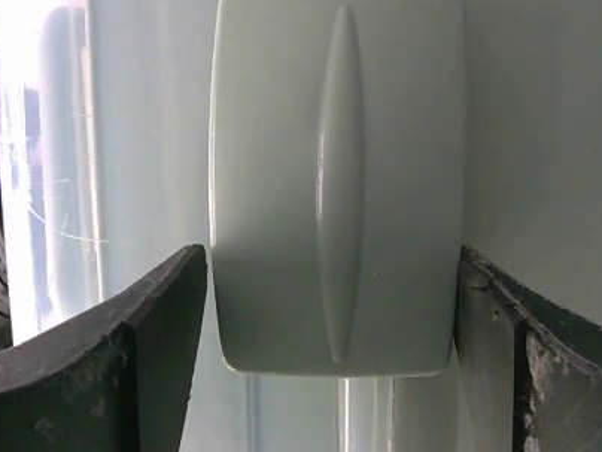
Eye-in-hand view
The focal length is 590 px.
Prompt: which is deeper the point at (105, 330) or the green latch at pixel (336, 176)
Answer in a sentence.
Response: Between the point at (105, 330) and the green latch at pixel (336, 176), the more distant from the lens is the green latch at pixel (336, 176).

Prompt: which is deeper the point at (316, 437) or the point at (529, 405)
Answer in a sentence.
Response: Between the point at (316, 437) and the point at (529, 405), the more distant from the lens is the point at (316, 437).

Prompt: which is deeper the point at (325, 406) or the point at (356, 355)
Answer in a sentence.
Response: Between the point at (325, 406) and the point at (356, 355), the more distant from the lens is the point at (325, 406).

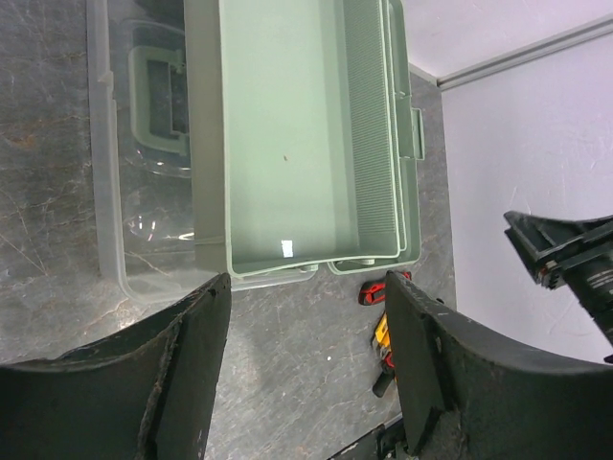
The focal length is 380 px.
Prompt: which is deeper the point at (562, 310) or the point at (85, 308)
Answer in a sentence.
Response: Between the point at (562, 310) and the point at (85, 308), the more distant from the lens is the point at (562, 310).

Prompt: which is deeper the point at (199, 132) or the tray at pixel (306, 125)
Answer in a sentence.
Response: Between the point at (199, 132) and the tray at pixel (306, 125), the more distant from the lens is the tray at pixel (306, 125).

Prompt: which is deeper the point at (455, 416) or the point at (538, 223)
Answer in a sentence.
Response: Between the point at (455, 416) and the point at (538, 223), the more distant from the lens is the point at (538, 223).

